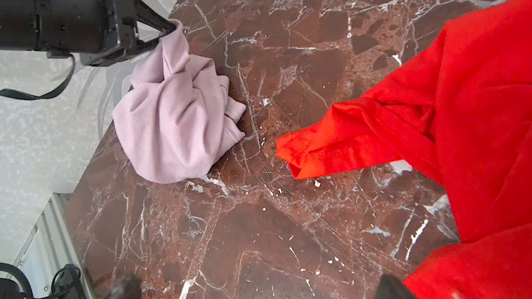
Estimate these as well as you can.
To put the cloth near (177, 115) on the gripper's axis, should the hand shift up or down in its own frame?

down

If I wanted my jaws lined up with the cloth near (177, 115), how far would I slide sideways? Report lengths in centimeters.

9.0 cm to the left

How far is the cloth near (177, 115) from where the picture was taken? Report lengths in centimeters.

35.4 cm

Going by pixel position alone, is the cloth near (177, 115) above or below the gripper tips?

above

